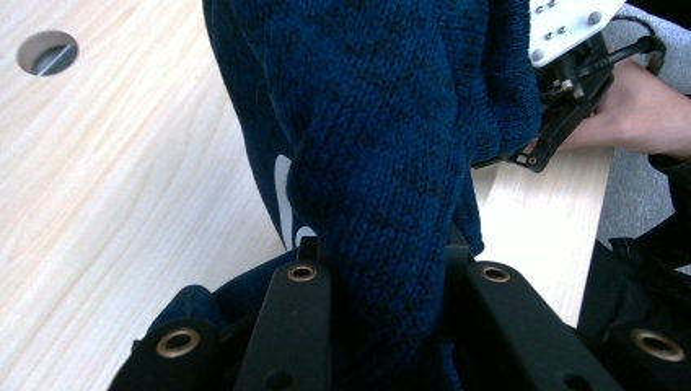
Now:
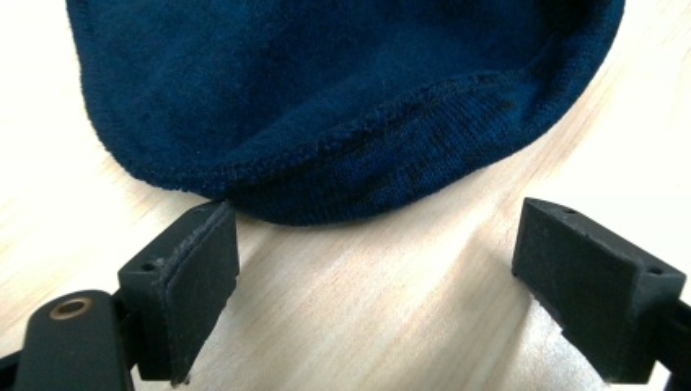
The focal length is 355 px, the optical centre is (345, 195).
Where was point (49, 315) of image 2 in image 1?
on the gripper
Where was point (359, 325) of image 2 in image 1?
out of view
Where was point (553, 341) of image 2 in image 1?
out of view
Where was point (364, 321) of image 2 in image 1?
out of view
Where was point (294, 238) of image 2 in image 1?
out of view
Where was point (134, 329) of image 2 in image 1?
on the gripper
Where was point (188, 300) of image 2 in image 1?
on the gripper
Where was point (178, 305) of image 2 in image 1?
on the gripper
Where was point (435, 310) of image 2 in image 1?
out of view
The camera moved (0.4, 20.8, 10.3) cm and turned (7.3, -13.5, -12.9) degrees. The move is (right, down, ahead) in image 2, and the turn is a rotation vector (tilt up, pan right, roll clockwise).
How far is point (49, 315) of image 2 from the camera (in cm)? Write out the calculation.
Same point in image 1: it moves with the camera, so can't triangulate
Depth by eye ≈ 5.5 cm
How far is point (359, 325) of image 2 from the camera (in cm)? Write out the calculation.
Same point in image 1: out of view, so can't triangulate
Depth by eye ≈ 9.9 cm
